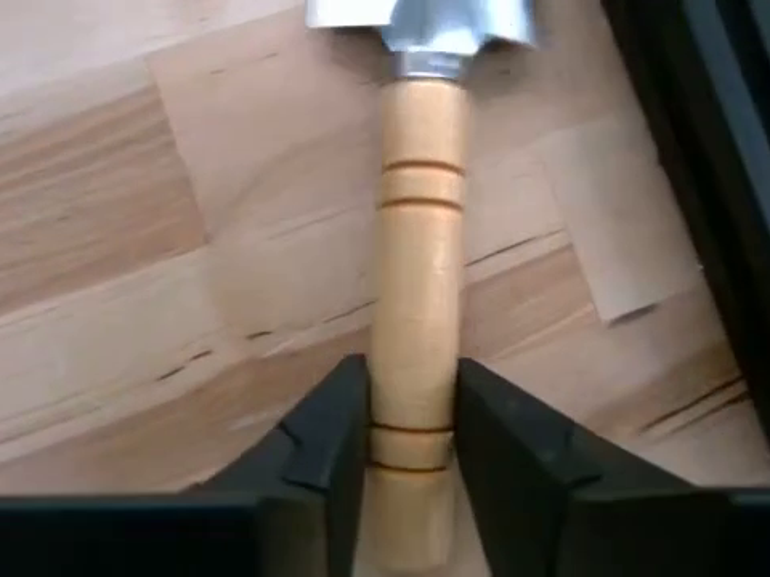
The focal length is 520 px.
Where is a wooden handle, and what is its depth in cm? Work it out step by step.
Position in the image: (414, 326)
Opposite edges: (372, 323), (457, 326)
Apparent size = sqrt((457 - 372)**2 + (326 - 323)**2) = 85 px
True size ~ 1.5 cm
Distance from the camera = focal length * true size / apparent size = 520 * 1.5 / 85 = 9.2 cm
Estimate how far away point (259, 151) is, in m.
0.098
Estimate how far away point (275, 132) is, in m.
0.098
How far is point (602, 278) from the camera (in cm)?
10.2
